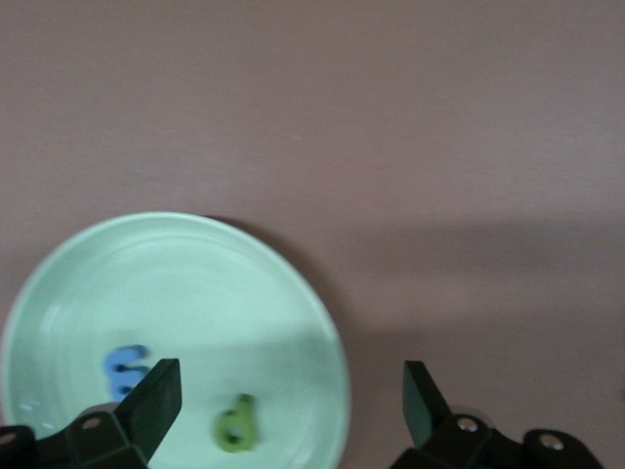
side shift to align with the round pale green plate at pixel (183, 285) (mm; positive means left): 70
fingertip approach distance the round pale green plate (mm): 67
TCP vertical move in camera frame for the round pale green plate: up
